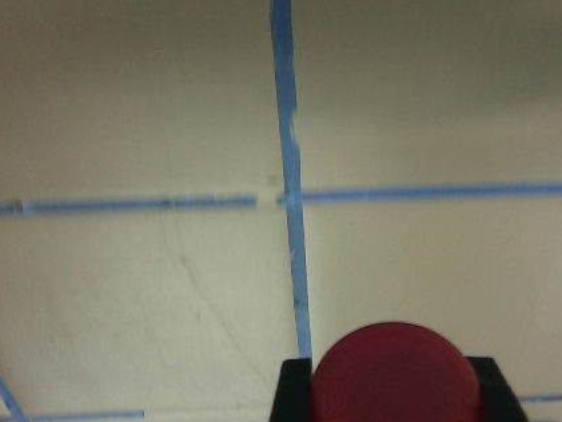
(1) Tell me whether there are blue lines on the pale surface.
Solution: Yes, there are.
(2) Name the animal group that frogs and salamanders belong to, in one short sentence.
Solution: Frogs and salamanders are amphibians.
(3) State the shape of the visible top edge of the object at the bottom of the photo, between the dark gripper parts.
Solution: Rounded, like an arc
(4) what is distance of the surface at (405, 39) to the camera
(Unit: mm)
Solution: Roughly 295 millimeters from the viewpoint.
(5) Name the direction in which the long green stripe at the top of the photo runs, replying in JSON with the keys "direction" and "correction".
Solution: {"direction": "roughly vertical", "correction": "The stripe is blue, not green."}
